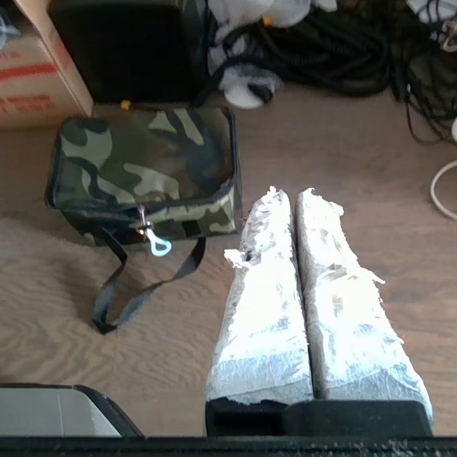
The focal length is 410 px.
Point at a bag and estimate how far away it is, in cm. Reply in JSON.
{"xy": [143, 186], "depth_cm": 66.9}
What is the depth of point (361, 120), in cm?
91.2
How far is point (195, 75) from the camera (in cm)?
89.8
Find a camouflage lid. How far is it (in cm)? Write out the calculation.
Pixel: (138, 157)
Edge pixels: (52, 165), (233, 148)
Apparent size = √((233 − 52)² + (165 − 148)²) = 182 px
Actual size ≈ 30.3 cm
Depth = focal length × actual size ÷ apparent size = 410 × 30.3 ÷ 182 = 68.3 cm
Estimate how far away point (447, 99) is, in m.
0.911
